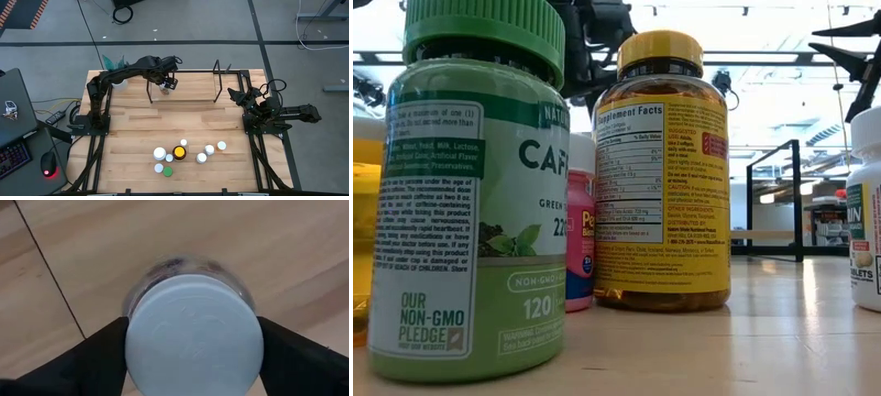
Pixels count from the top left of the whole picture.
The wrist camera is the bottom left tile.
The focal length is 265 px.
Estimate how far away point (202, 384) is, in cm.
9.1
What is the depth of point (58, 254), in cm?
23.5
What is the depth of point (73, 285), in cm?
23.5
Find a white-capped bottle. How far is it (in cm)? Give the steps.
Location: (192, 342)
Endpoints: (126, 338), (261, 331)
Apparent span = √((261 − 126)² + (338 − 331)²) = 135 px
Actual span ≈ 4.7 cm
Depth = focal length × actual span / apparent span = 265 × 4.7 / 135 = 9.2 cm
